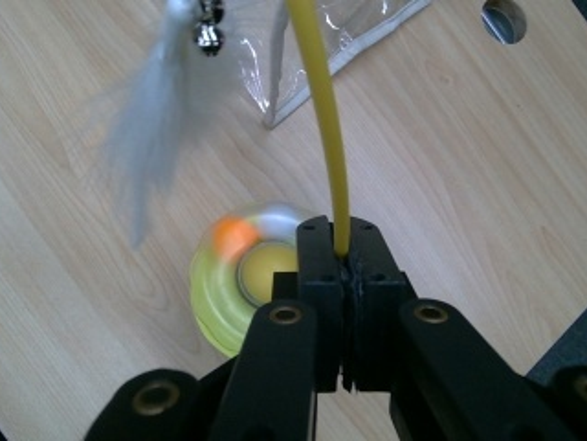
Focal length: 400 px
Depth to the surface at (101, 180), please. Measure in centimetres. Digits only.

28.0

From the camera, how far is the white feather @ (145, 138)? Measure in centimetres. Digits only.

29.1

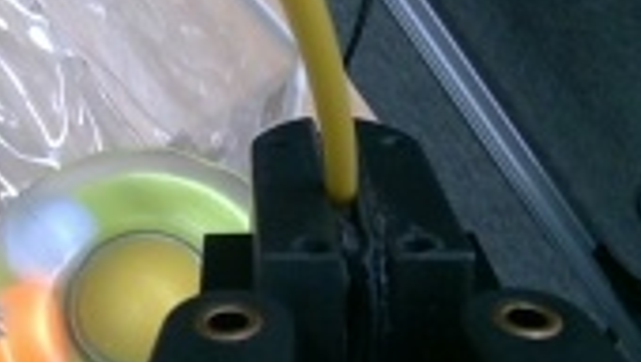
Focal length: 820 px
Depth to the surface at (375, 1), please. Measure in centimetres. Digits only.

145.1

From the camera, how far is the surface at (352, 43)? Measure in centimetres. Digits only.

141.3

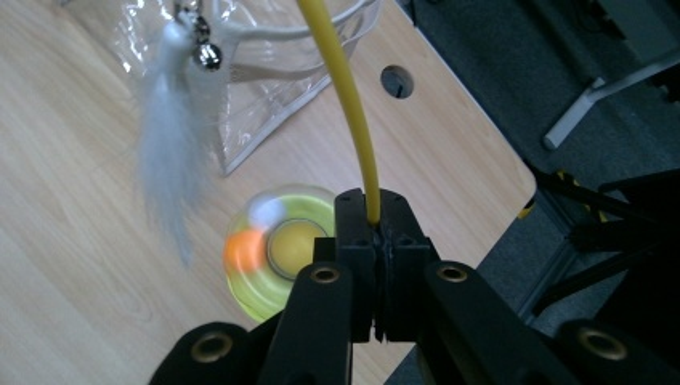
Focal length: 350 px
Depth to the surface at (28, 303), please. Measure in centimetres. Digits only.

29.7

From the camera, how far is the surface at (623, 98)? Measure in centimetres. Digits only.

168.1

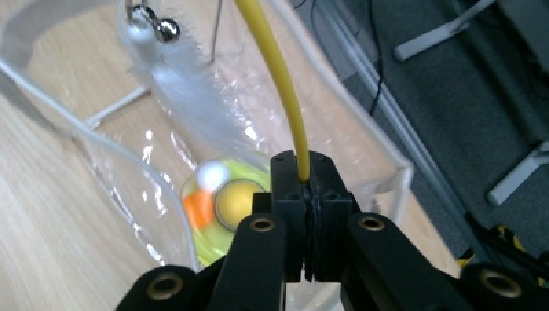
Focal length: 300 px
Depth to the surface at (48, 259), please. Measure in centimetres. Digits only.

30.8

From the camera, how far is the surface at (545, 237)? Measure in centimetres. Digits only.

140.0

